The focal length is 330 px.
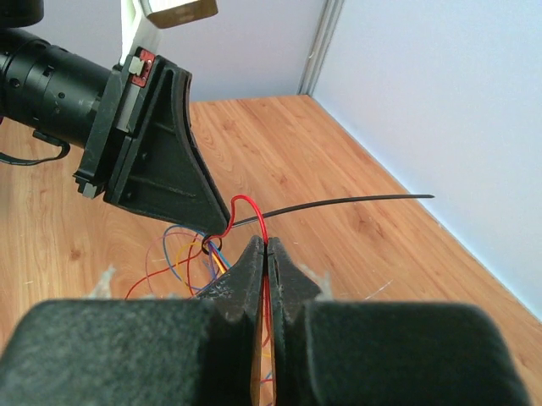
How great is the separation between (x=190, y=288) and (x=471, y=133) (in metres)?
0.519

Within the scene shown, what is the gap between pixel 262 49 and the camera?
773mm

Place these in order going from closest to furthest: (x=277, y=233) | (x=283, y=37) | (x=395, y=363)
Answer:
(x=395, y=363) < (x=277, y=233) < (x=283, y=37)

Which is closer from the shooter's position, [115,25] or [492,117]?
[492,117]

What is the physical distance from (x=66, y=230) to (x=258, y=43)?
57.2 cm

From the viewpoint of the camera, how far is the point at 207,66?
0.737m

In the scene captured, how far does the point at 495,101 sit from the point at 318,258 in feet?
1.231

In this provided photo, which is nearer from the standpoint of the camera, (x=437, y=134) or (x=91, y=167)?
(x=91, y=167)

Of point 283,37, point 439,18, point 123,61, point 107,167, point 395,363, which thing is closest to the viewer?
point 395,363

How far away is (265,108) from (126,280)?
52.0 centimetres

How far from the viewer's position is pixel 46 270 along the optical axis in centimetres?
39.5

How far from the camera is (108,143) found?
20.0 centimetres

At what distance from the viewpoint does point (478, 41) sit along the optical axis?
0.523 m

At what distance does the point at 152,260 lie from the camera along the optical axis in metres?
0.436

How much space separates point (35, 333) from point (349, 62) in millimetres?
837

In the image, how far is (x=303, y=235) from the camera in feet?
1.719

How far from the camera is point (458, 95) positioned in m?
0.564

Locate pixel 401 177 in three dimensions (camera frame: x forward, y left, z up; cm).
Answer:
(69.8, -28.3, 5.0)

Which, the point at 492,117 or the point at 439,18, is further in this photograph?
the point at 439,18

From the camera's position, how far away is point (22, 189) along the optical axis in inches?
18.57

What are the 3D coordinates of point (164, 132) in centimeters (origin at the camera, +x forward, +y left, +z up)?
(21.5, 6.8, 4.5)

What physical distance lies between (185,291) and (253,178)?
0.821ft

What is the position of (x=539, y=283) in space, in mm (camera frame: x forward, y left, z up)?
(512, -426, -130)
